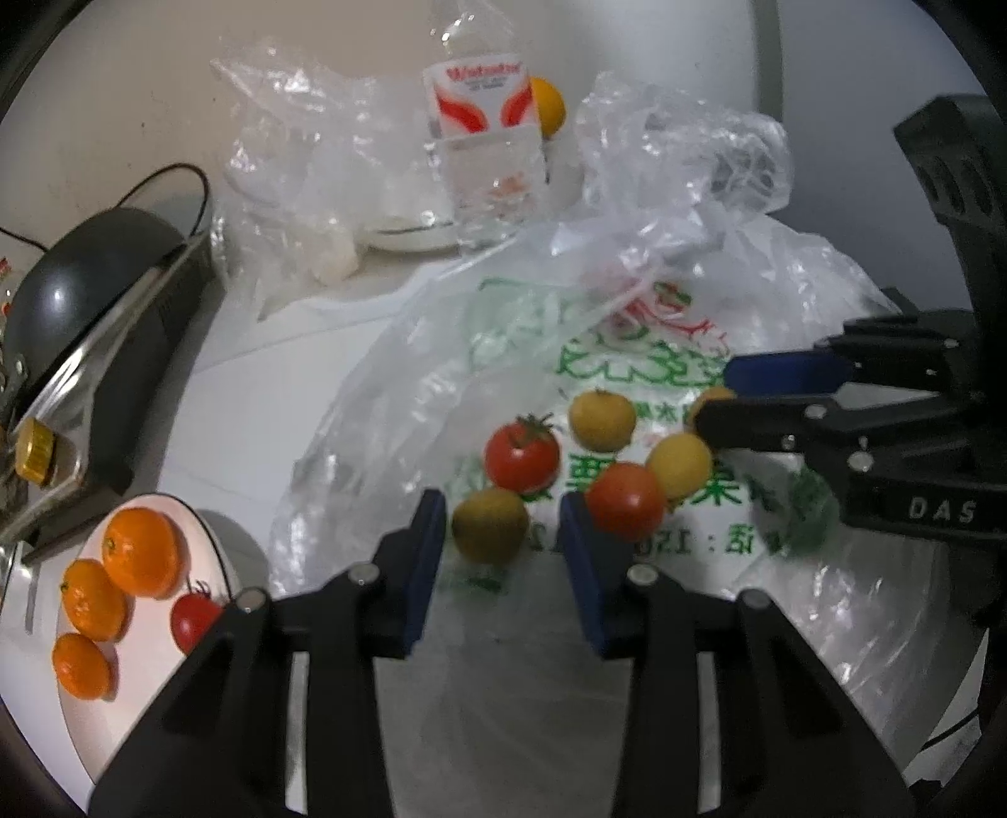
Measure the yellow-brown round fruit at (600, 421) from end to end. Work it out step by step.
Physical size ~ 2.4 cm
Endpoints: (594, 451), (608, 392)
Size in the image = sqrt((608 - 594)**2 + (451 - 392)**2) = 61 px
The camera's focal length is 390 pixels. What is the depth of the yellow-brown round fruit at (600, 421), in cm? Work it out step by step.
Depth = focal length * physical size / size in the image = 390 * 2.4 / 61 = 15.3 cm
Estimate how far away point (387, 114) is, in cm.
18.8
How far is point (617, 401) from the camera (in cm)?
14.5
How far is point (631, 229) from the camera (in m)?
0.145
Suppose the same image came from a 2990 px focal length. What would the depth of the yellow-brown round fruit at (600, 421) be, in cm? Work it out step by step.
Depth = focal length * physical size / size in the image = 2990 * 2.4 / 61 = 117.6 cm
